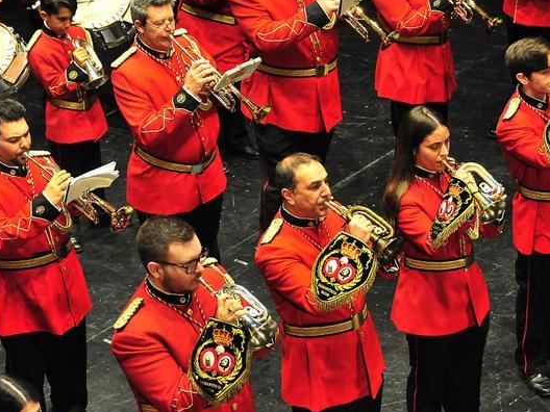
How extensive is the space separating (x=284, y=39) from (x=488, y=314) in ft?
8.44

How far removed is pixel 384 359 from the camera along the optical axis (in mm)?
12950

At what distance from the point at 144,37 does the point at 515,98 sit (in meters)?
1.89

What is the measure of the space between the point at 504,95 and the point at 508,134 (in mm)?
6323

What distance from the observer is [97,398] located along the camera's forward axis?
41.3 feet

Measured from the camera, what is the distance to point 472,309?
35.7 feet

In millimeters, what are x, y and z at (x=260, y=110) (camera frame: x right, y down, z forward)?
(-72, -485, 13079)

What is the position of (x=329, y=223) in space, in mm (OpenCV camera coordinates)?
(216, 68, 10170)

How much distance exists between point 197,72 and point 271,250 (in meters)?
2.16

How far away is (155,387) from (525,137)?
10.7 ft

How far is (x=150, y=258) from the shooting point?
901 cm

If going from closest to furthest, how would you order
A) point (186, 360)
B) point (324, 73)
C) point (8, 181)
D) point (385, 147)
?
point (186, 360), point (8, 181), point (324, 73), point (385, 147)

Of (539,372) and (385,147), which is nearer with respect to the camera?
(539,372)

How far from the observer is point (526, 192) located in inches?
472

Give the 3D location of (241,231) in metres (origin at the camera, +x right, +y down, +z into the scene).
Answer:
(-0.20, 0.15, 15.31)

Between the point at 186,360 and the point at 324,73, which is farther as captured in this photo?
the point at 324,73

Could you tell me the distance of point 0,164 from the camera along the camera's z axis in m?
11.2

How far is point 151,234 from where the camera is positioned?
899 cm

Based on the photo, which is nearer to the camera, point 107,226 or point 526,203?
point 526,203

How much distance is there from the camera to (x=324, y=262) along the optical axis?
31.3ft

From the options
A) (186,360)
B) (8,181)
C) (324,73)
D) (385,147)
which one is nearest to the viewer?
(186,360)

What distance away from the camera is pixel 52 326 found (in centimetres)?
1145

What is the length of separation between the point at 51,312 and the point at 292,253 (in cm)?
192
